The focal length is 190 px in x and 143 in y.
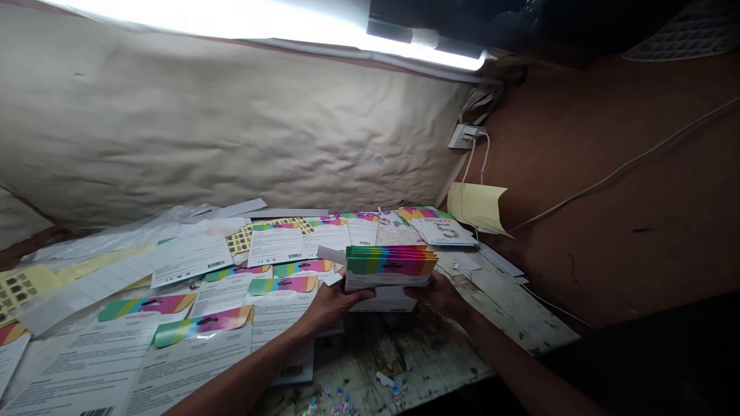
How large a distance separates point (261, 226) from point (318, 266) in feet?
0.891

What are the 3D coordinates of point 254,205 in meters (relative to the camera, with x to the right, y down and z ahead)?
(-0.359, -0.010, 0.557)

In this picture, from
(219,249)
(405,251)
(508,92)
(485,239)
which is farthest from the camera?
(485,239)

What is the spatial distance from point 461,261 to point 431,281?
0.269 meters

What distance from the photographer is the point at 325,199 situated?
2.087ft

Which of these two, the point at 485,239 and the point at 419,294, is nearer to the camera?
the point at 419,294

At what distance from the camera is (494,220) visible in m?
0.484

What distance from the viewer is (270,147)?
1.533 ft

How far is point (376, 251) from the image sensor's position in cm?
29.3

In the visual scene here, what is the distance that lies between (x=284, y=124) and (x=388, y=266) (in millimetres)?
474

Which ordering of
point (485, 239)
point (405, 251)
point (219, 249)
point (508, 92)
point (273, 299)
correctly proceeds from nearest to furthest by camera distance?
point (405, 251) → point (273, 299) → point (219, 249) → point (508, 92) → point (485, 239)

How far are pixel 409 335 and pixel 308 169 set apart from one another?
0.560 m

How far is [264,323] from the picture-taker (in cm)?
31.3

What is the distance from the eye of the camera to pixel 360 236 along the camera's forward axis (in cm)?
58.3

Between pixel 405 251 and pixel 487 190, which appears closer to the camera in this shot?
pixel 405 251

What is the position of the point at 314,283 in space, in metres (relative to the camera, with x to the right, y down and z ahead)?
(-0.120, 0.213, 0.390)

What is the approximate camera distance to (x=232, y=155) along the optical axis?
45.3 cm

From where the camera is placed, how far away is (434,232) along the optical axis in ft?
2.042

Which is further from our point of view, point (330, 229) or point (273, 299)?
point (330, 229)

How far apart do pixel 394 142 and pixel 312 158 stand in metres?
0.248

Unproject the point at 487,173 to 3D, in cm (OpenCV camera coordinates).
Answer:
(37.3, -14.7, 62.0)

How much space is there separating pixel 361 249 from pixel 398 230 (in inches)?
15.11

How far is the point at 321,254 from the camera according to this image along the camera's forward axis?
1.290 ft
